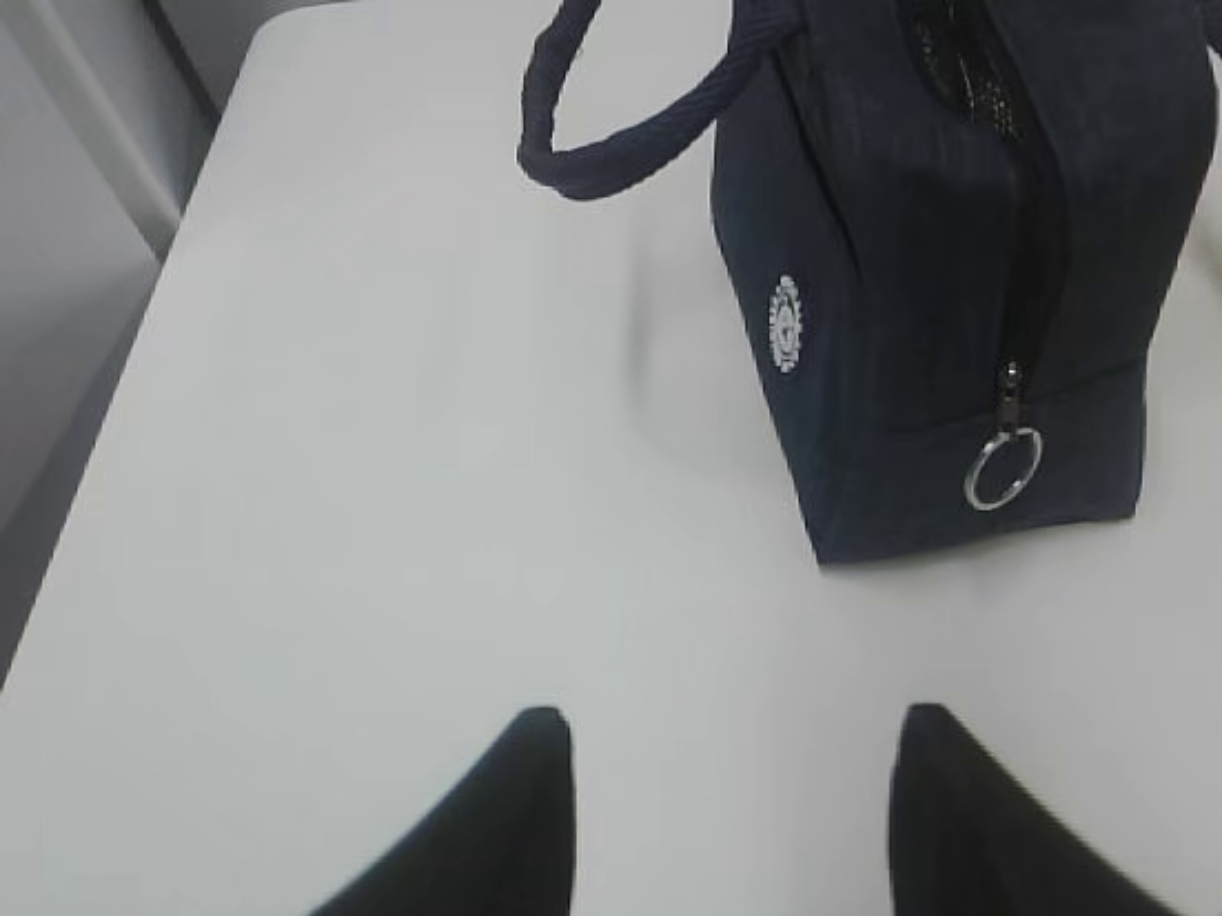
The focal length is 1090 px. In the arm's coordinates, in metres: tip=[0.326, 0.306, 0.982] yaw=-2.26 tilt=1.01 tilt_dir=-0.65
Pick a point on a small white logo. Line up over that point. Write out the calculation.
Small white logo: at (786, 311)
Going straight down, the gripper lands: below the picture
Error right in the picture ≈ 0.012 m
Error up in the picture ≈ 0.186 m
Picture right, in the arm's axes = (cos(yaw), sin(yaw)) = (cos(-2.26), sin(-2.26)) = (-0.636, -0.772)
Picture up, in the arm's axes = (-sin(yaw), cos(yaw)) = (0.772, -0.636)
Move = error right × picture right + error up × picture up = 0.012 × (-0.636, -0.772) + 0.186 × (0.772, -0.636) = (0.136, -0.128) m
Goal = tip + move = (0.326, 0.306) + (0.136, -0.128) = (0.462, 0.178) m
Length of the move = √(0.136² + (-0.128)²) = 0.187 m
Already lined up (within 0.02 m)? 0.187 ≥ 0.02, so no
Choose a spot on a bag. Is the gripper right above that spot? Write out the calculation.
Bag: at (959, 182)
Going straight down, the gripper lands: below the picture
Error right in the picture ≈ 0.047 m
Error up in the picture ≈ 0.150 m
Picture right, in the arm's axes = (cos(yaw), sin(yaw)) = (cos(-2.26), sin(-2.26)) = (-0.636, -0.772)
Picture up, in the arm's axes = (-sin(yaw), cos(yaw)) = (0.772, -0.636)
Move = error right × picture right + error up × picture up = 0.047 × (-0.636, -0.772) + 0.150 × (0.772, -0.636) = (0.086, -0.132) m
Goal = tip + move = (0.326, 0.306) + (0.086, -0.132) = (0.412, 0.174) m
Length of the move = √(0.086² + (-0.132)²) = 0.158 m
Lined up (within 0.02 m)? 0.158 ≥ 0.02, so no
